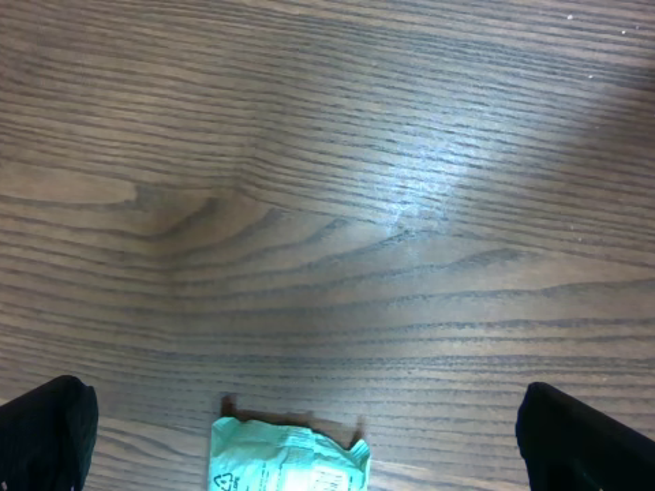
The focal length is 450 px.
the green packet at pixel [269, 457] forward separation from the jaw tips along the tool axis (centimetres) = 7
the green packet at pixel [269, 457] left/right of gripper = left
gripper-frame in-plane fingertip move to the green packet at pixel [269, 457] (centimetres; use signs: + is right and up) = (-1, -11)
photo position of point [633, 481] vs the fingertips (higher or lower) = lower
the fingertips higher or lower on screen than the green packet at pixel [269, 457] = higher
